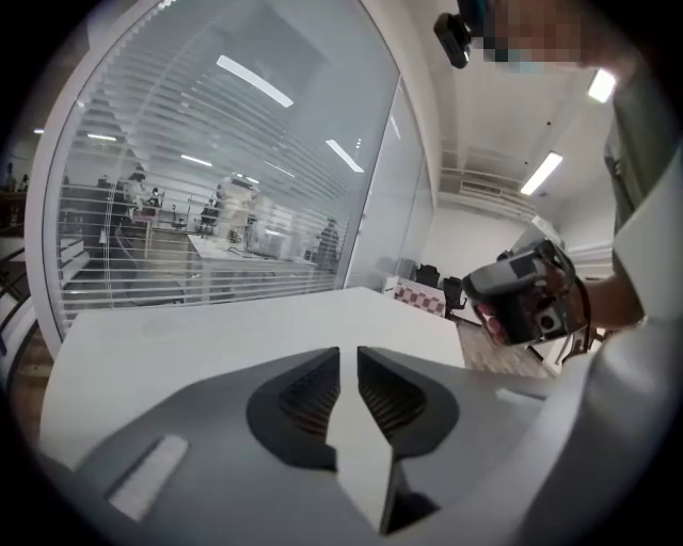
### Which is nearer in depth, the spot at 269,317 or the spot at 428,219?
the spot at 269,317

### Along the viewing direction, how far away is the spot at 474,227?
2.96 meters

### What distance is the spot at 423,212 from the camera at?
2.23 meters

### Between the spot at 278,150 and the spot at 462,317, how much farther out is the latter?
2.62 meters

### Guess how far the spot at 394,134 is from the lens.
0.87 meters

